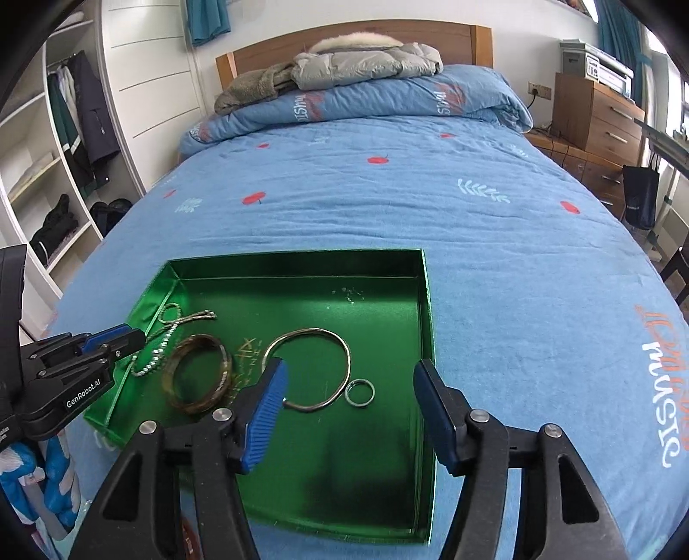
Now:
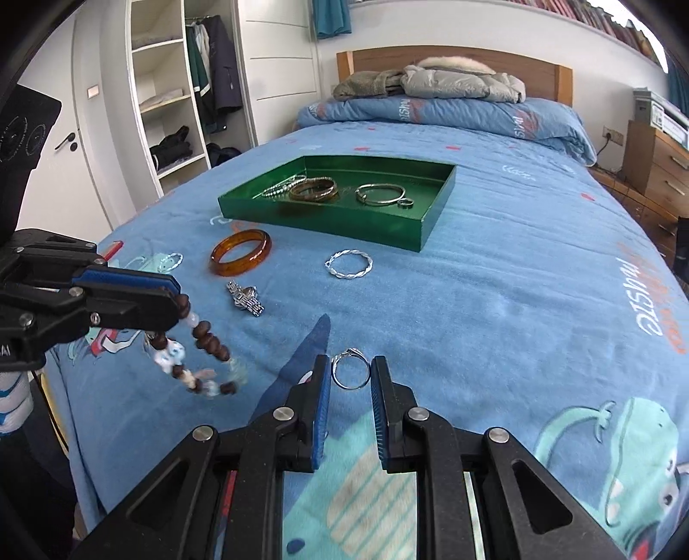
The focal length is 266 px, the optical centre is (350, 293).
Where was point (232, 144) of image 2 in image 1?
[119, 195]
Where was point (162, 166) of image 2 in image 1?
[50, 253]
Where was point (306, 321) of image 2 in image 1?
out of view
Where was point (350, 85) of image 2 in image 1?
[233, 93]
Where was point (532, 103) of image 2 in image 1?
[451, 71]
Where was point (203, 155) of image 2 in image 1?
[89, 224]
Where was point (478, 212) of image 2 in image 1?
[482, 361]
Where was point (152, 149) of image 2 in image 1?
[34, 238]
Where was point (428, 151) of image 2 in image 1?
[348, 180]
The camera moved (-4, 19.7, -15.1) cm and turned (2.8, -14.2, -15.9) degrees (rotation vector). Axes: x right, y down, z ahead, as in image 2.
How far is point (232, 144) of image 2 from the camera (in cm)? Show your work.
Same point in image 1: (119, 195)
Lens distortion: too large to triangulate
Depth ≈ 143.5 cm
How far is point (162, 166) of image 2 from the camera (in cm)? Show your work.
Same point in image 1: (50, 253)
Lens distortion: too large to triangulate
Depth ≈ 102.3 cm
